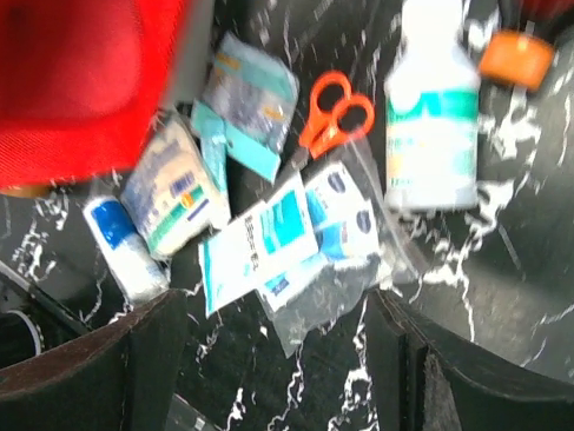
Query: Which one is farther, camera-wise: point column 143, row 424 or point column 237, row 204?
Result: Point column 237, row 204
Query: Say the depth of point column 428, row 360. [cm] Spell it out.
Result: Eight centimetres
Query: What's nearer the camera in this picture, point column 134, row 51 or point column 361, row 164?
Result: Point column 134, row 51
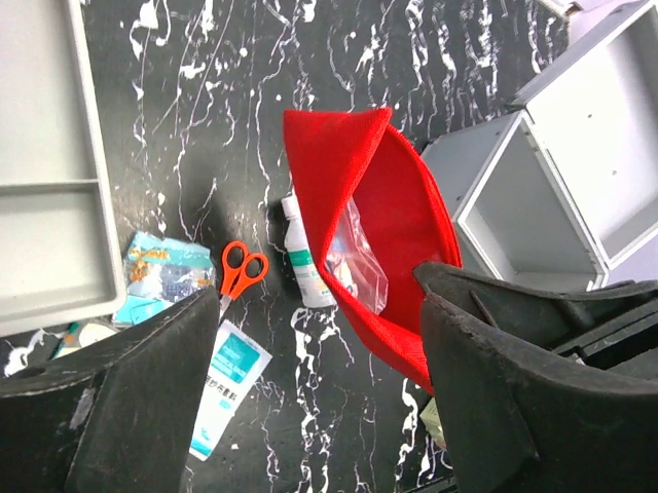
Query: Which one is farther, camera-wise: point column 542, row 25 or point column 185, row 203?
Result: Point column 542, row 25
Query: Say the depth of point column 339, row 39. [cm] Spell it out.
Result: Forty-two centimetres
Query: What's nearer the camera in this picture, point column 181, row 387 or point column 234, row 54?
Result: Point column 181, row 387
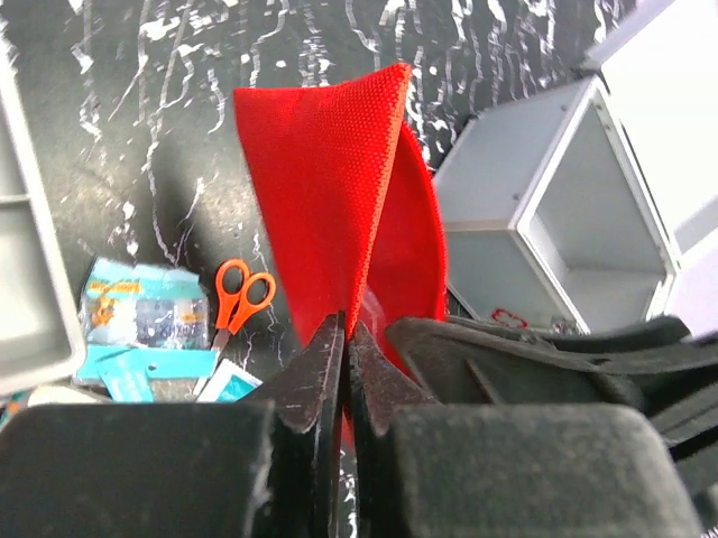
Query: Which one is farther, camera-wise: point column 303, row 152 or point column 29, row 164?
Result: Point column 29, row 164
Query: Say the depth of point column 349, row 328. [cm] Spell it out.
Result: Thirteen centimetres
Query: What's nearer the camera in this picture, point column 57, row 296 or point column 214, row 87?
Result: Point column 57, row 296
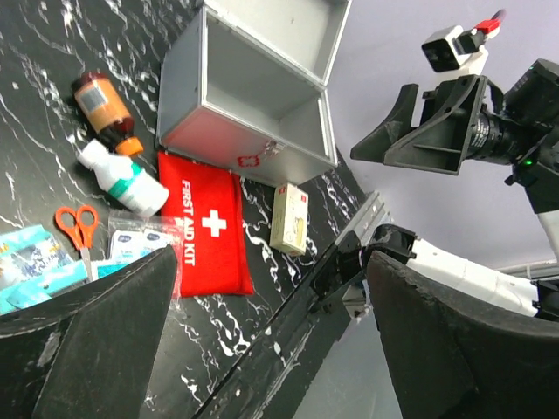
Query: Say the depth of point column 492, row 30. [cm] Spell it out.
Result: Thirty-six centimetres
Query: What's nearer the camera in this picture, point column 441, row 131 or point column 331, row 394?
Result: Point column 441, row 131
